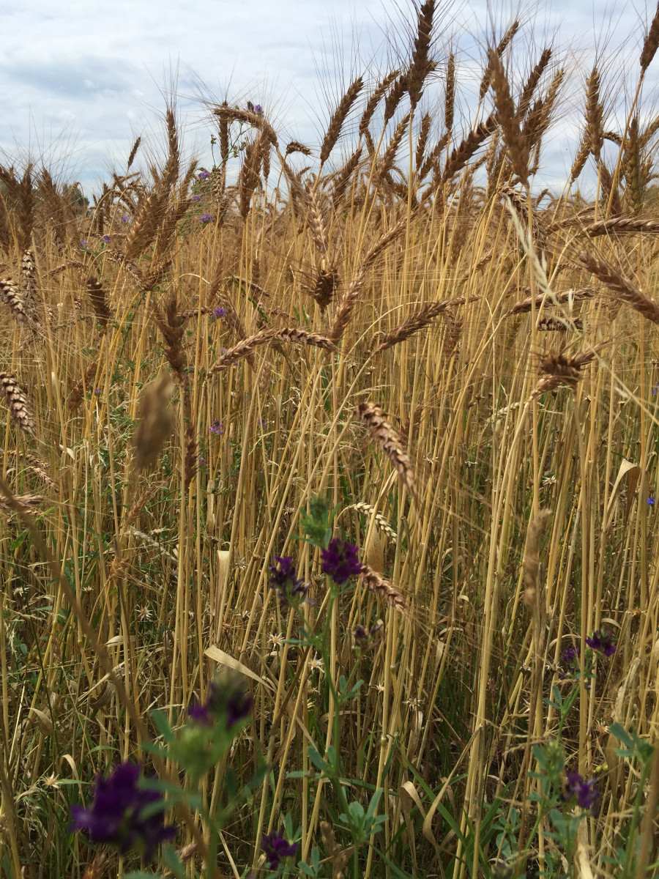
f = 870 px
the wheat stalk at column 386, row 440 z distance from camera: 48 centimetres.
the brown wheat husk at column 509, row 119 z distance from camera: 55 centimetres.
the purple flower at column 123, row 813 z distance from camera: 29 centimetres.
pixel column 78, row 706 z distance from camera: 71 centimetres.
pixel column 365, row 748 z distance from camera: 72 centimetres.
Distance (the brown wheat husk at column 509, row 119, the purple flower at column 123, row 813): 45 centimetres.
